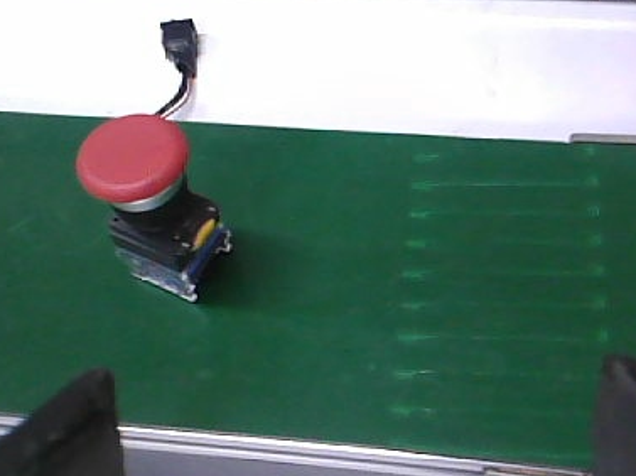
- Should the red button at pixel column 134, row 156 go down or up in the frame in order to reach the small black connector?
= up
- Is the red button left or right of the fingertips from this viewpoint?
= left
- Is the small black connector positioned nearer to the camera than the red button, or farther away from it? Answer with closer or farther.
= farther
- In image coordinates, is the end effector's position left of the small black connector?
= no
